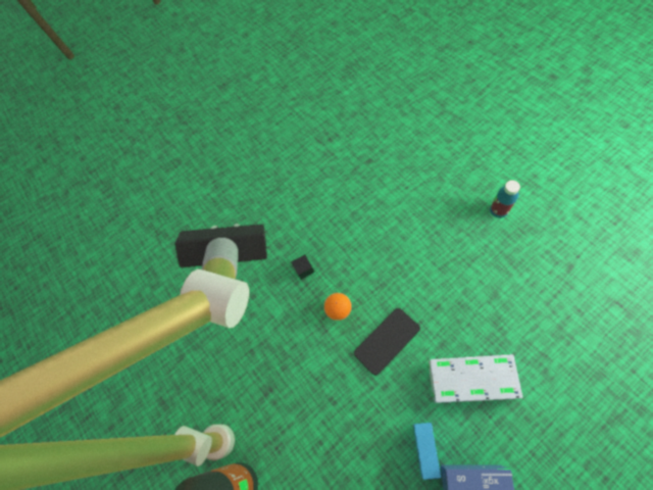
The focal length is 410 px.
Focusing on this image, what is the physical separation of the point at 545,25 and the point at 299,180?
36.32 inches

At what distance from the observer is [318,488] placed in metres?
0.858

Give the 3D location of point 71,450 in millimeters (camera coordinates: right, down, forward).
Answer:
(-285, 230, 454)

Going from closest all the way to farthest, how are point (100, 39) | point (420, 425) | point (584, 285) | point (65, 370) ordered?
point (65, 370) → point (420, 425) → point (584, 285) → point (100, 39)

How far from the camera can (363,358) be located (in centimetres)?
94.1

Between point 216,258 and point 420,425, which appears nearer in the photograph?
point 216,258

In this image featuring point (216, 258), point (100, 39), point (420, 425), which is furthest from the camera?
point (100, 39)

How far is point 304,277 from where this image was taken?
1038 millimetres

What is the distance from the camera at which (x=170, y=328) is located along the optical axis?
0.411 meters

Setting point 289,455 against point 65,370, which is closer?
point 65,370

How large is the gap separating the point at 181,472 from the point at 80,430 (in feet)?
0.909

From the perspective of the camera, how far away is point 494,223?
3.412 feet

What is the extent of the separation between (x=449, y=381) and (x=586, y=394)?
11.47 inches

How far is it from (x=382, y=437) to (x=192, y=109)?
3.638 feet

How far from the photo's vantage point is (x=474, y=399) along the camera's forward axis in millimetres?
849

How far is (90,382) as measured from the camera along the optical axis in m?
0.362

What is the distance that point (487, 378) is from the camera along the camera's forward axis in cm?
86.2

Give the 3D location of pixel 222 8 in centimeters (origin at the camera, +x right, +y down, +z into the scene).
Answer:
(-38.0, -86.7, 149.0)

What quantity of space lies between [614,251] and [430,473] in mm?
675

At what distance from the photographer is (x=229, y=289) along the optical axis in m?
0.444

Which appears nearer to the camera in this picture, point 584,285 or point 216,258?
point 216,258

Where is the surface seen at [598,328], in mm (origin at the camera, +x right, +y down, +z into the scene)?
(611, 187, 913)

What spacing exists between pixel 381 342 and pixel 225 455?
0.425 meters
